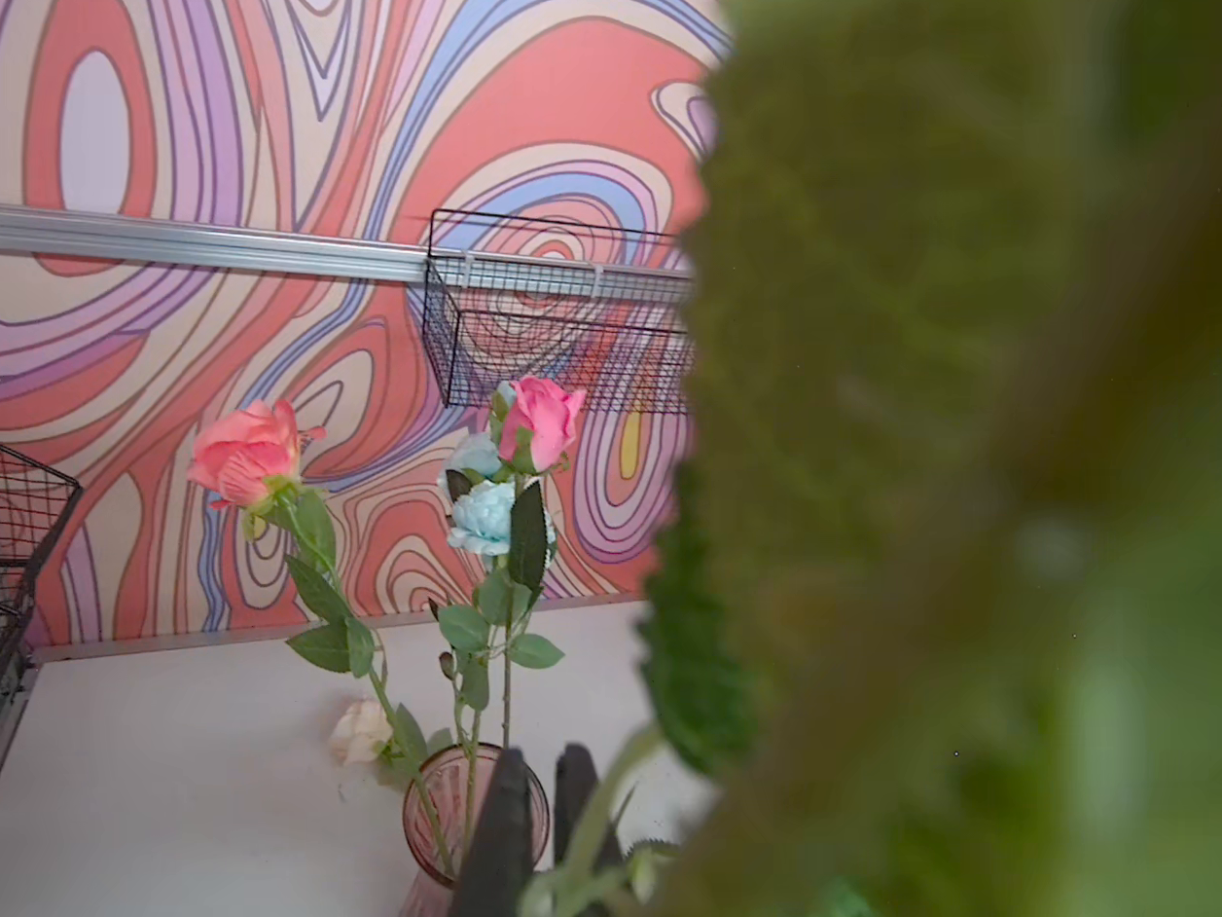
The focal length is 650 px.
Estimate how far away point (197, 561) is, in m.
0.776
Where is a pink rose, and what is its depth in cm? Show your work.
Position in the image: (547, 408)
Opposite edges: (530, 459), (554, 381)
Size in pixels = sqrt((554 - 530)^2 + (459 - 381)^2) = 82 px
True size: about 4.9 cm
Depth = focal length * true size / size in pixels = 650 * 4.9 / 82 = 38.8 cm
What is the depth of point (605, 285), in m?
0.740
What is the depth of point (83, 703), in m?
0.695
